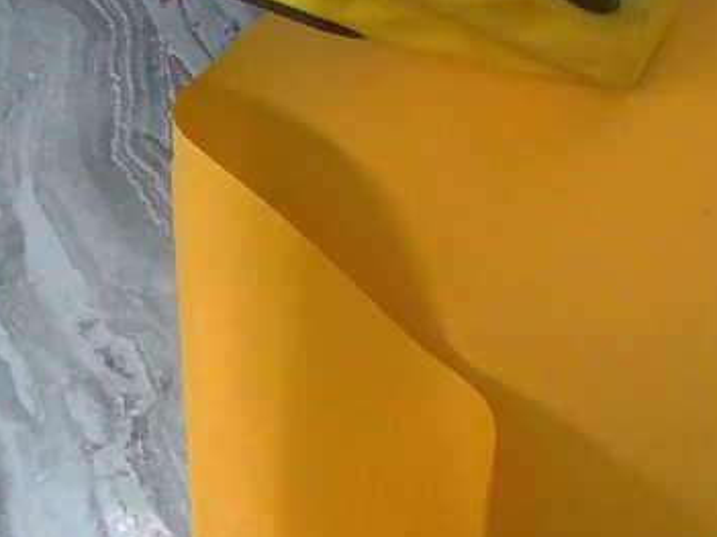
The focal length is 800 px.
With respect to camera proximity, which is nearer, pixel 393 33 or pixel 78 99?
pixel 393 33

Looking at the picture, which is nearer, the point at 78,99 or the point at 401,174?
the point at 401,174

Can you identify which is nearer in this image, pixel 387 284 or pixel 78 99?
pixel 387 284

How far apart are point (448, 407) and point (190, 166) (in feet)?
0.175

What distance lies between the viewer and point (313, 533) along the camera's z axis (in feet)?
0.336

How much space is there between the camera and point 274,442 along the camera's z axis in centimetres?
10.7

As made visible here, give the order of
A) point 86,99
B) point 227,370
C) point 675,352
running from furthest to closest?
point 86,99, point 227,370, point 675,352

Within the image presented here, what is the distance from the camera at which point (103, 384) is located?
0.126m

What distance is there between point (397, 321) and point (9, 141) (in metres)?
0.079

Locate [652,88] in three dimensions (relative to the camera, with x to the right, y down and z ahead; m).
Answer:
(0.038, -0.023, 0.100)

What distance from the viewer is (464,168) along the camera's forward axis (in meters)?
0.108

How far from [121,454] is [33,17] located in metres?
0.079

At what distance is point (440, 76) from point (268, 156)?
0.089ft

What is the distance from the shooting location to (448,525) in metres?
0.097

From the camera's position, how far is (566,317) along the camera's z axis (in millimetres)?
97

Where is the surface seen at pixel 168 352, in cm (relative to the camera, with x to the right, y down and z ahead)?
(-2.8, 1.3, 12.3)

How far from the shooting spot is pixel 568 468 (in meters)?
0.093

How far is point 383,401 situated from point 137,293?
4.6cm

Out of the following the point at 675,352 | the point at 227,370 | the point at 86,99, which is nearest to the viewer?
the point at 675,352

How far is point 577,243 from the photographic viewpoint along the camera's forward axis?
0.099m

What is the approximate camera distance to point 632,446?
0.091 metres

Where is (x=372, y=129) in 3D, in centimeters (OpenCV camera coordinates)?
(0.2, -1.9, 11.4)

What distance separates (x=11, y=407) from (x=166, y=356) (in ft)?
0.091
